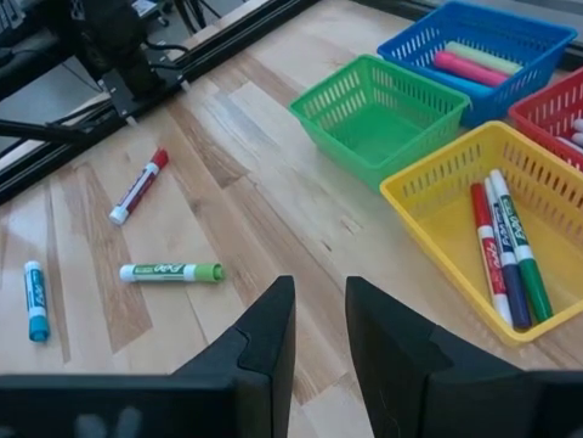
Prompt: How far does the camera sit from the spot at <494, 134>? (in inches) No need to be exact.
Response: 13 inches

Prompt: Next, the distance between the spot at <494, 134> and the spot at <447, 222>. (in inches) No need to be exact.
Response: 3 inches

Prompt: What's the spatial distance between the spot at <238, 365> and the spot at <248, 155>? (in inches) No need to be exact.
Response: 18 inches

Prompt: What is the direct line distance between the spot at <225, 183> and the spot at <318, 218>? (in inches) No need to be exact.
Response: 6 inches

